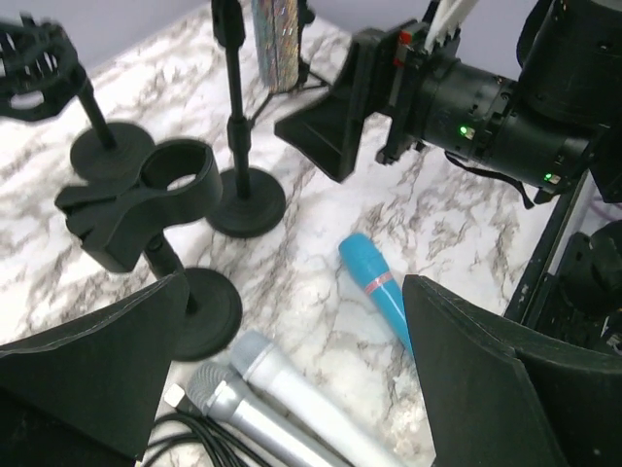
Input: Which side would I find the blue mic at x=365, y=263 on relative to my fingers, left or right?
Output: I'd say right.
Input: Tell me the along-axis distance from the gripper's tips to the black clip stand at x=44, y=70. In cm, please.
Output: 23.7 centimeters more.
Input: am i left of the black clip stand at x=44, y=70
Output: No.
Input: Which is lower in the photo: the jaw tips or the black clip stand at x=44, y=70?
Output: In the photo, the jaw tips appear lower than the black clip stand at x=44, y=70.
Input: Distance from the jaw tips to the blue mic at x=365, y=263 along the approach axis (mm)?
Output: 181 millimeters more.
